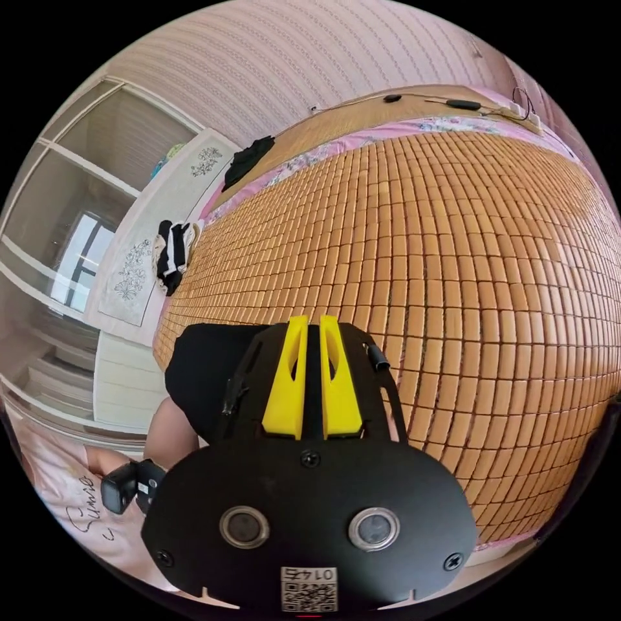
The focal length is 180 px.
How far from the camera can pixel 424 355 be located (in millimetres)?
205

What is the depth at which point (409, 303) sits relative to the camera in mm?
235

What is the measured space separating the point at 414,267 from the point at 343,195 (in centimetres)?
26.6

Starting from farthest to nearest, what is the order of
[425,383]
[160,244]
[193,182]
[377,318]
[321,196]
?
[193,182], [160,244], [321,196], [377,318], [425,383]

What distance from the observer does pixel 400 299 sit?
0.801 feet

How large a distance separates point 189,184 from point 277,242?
1.391 metres

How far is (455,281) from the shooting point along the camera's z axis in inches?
8.10

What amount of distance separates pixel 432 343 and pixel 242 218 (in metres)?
0.769

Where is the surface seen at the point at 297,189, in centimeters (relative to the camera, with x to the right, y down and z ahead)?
(-4.9, -40.9, 50.1)

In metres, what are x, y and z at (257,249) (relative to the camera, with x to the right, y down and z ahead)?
(-0.159, -0.198, 0.495)

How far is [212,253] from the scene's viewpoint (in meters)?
0.706

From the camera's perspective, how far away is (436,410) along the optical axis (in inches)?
6.87

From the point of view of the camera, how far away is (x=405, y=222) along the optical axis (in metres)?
0.273

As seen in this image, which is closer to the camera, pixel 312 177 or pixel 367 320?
pixel 367 320

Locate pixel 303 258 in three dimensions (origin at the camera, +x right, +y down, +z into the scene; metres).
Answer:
(-0.019, -0.127, 0.380)

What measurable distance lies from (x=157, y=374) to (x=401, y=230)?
178.1 centimetres

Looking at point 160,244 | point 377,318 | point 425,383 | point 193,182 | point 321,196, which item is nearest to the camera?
point 425,383

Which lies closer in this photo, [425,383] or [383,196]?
[425,383]

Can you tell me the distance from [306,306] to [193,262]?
0.870 m

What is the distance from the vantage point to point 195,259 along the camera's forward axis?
34.22 inches

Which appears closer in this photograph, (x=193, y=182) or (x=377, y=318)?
(x=377, y=318)

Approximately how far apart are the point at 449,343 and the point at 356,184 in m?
0.398

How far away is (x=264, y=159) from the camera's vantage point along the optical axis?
3.036ft
